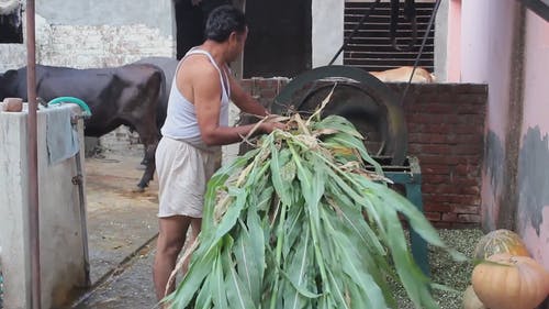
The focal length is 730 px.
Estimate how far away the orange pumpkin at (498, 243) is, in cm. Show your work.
Edge pixels: (473, 255), (529, 252)
Real size ≈ 32.8 cm
Size in the image = √((529 − 473)² + (255 − 252)²) = 56 px
Depth = focal length × real size ÷ size in the image = 730 × 32.8 ÷ 56 = 427.6 cm
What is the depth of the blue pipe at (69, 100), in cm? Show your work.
Edge pixels: (47, 102), (91, 114)
Real size ≈ 30.9 cm
Size in the image = √((91 − 47)² + (114 − 102)²) = 46 px
Depth = focal length × real size ÷ size in the image = 730 × 30.9 ÷ 46 = 490.4 cm
